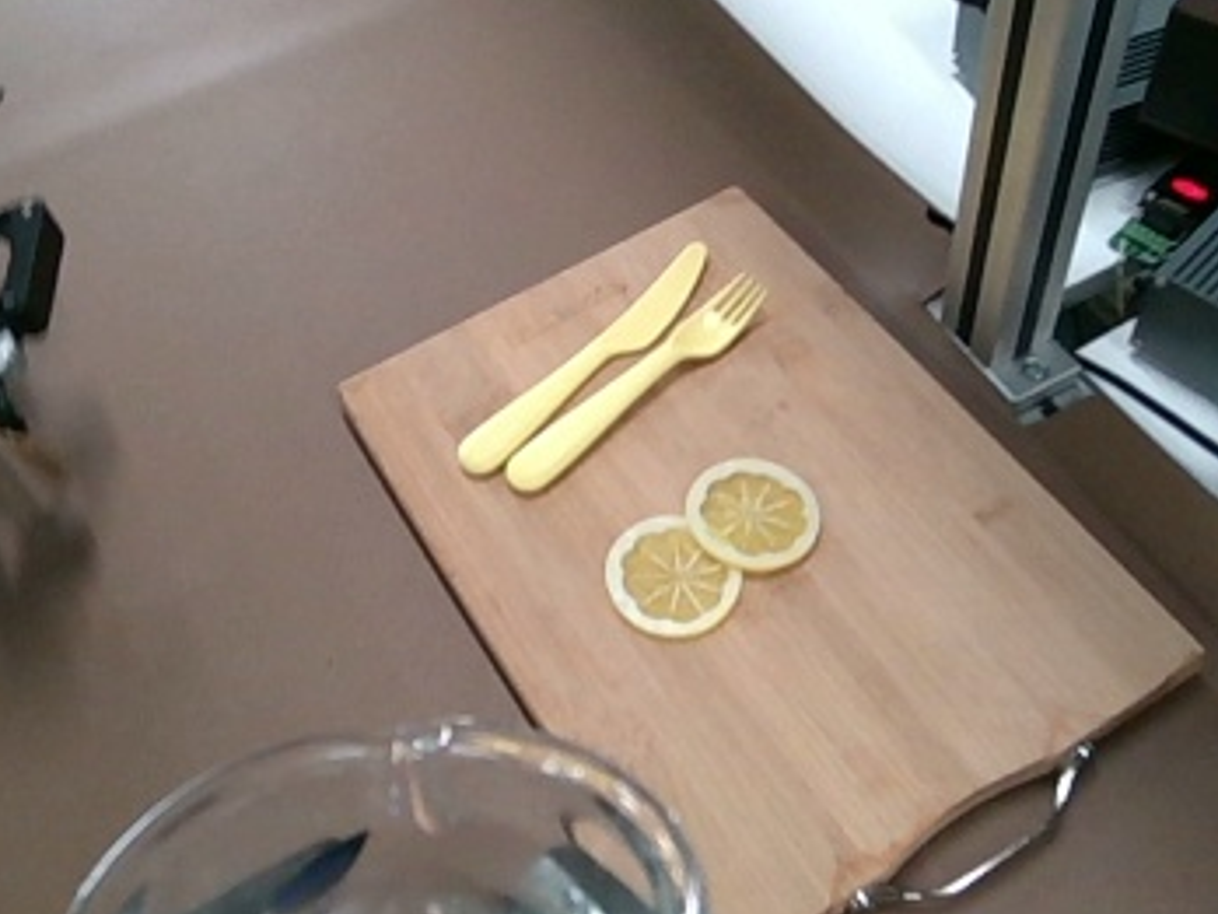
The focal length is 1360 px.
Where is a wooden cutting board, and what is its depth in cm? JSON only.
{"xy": [887, 681], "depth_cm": 54.4}
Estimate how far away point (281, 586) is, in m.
0.624
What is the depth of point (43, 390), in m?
0.714
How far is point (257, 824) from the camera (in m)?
0.138
